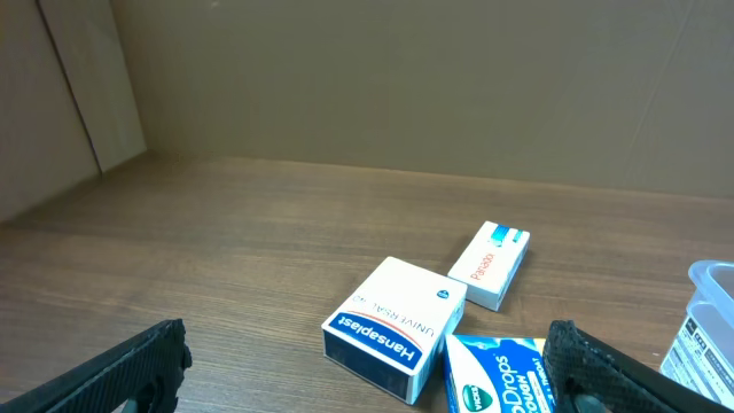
From the camera's point of view, which is nearer: pixel x=451, y=388 or pixel x=64, y=21? Reply in plain English. Pixel x=451, y=388.
Quick one: how much further out is pixel x=130, y=321 than pixel x=151, y=348 in centimetres? Roughly is fine. Reply in plain English. Estimated 25 centimeters.
How far is pixel x=451, y=388 from pixel x=204, y=334 in centimetres? Roughly is fine. Reply in plain English. Roughly 21 centimeters in a straight line.
In three-dimensional space, how far apart are pixel x=151, y=348 and pixel x=64, y=21 in centimetres? Roughly is fine. Reply in plain English. 64 centimeters or so.
Give me the range from the camera to pixel x=204, y=334. (in centimetres) Roughly is fine. Reply in plain English. Close to 32 centimeters.
